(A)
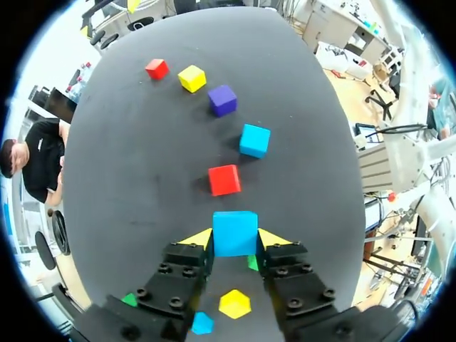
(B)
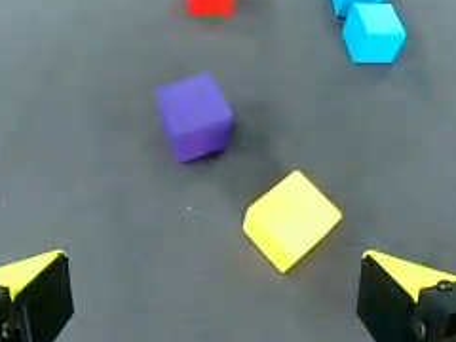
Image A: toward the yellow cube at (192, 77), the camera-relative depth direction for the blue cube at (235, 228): farther
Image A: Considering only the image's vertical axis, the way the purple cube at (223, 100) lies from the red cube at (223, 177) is up.
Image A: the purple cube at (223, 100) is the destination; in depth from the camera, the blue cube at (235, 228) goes farther
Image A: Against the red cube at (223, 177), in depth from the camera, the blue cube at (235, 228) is closer.
